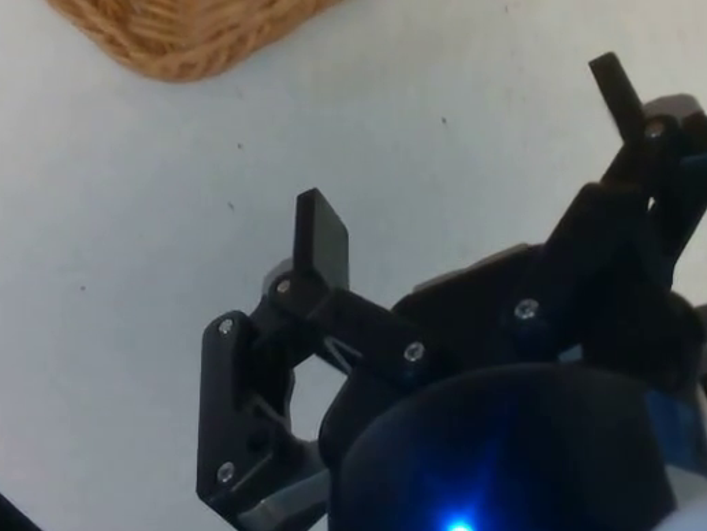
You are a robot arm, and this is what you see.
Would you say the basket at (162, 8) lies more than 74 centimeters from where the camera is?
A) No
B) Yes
A) No
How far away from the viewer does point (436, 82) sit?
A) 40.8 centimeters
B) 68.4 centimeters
A) 40.8 centimeters
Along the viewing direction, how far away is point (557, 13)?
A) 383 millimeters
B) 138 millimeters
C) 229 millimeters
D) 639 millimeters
A) 383 millimeters
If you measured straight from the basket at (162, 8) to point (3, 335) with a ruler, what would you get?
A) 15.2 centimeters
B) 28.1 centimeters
B) 28.1 centimeters
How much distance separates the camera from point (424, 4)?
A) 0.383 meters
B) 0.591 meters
A) 0.383 meters
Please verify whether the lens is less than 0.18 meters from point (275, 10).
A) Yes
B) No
B) No
